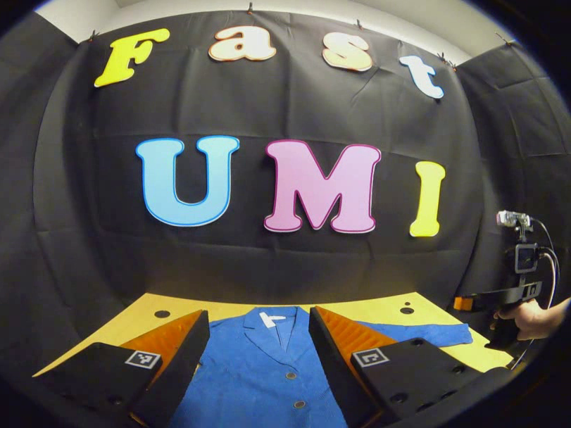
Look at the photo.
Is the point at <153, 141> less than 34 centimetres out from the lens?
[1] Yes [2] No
[2]
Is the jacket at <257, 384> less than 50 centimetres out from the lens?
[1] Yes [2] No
[1]
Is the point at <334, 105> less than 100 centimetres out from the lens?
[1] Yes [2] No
[1]
